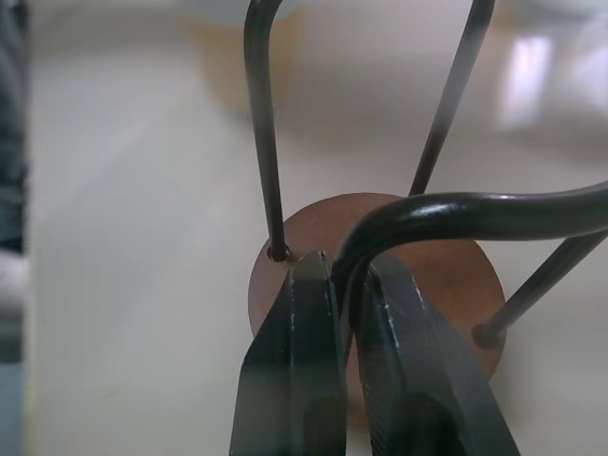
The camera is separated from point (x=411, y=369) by 6.1 cm.
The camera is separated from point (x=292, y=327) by 6.7 cm.
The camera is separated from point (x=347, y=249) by 7.2 cm.
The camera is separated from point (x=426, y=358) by 6.3 cm.
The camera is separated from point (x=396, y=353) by 6.3 cm.
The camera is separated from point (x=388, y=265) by 7.9 cm.
